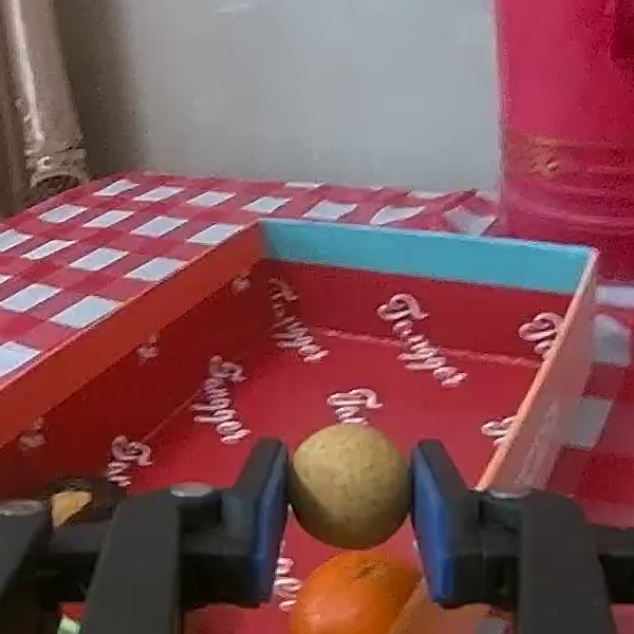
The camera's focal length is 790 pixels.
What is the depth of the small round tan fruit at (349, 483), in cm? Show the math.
Real size ≈ 2.1 cm
Opposite edges: (349, 424), (349, 548)
Size in the image = 548 − 424 = 124 px
Distance from the camera = focal length × real size / size in the image = 790 × 2.1 / 124 = 13.4 cm
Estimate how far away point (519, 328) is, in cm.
33.7
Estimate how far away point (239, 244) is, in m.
0.368
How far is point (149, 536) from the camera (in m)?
0.082
